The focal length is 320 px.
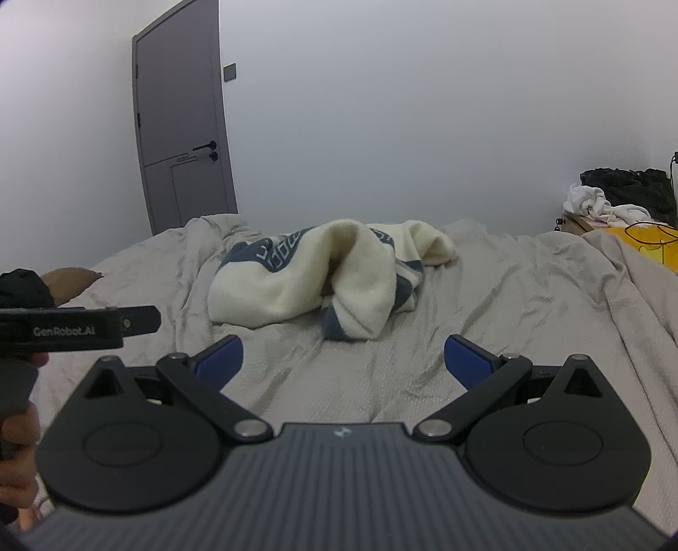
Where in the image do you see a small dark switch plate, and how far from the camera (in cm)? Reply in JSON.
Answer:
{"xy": [230, 72], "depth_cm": 132.9}

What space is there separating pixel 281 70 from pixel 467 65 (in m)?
0.832

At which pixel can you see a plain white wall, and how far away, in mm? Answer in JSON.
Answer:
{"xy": [424, 106], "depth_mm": 1073}

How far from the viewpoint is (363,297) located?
1.368 ft

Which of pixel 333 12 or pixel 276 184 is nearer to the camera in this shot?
pixel 333 12

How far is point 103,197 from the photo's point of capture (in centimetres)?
167.8

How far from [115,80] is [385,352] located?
2525mm

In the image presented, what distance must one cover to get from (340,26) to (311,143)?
1.861ft

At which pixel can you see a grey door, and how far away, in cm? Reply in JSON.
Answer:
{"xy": [182, 140], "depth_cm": 165.2}

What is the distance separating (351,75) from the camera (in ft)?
3.714

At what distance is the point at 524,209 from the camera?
3.478ft

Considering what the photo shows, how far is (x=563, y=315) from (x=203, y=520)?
1.711ft

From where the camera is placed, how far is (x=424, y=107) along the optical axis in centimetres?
107.3

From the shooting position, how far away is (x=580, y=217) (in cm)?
81.7

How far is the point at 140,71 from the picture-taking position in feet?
5.082

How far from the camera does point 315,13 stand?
1.051 metres

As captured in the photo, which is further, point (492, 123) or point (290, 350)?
point (492, 123)

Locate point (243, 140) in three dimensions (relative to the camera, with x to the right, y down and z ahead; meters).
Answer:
(-0.546, -0.670, 1.475)

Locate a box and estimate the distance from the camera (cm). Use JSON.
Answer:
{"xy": [572, 223], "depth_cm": 85.8}

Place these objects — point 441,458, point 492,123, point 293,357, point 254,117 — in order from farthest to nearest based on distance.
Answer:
1. point 254,117
2. point 492,123
3. point 293,357
4. point 441,458

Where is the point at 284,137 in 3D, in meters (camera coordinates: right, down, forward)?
(-0.300, -0.621, 1.376)
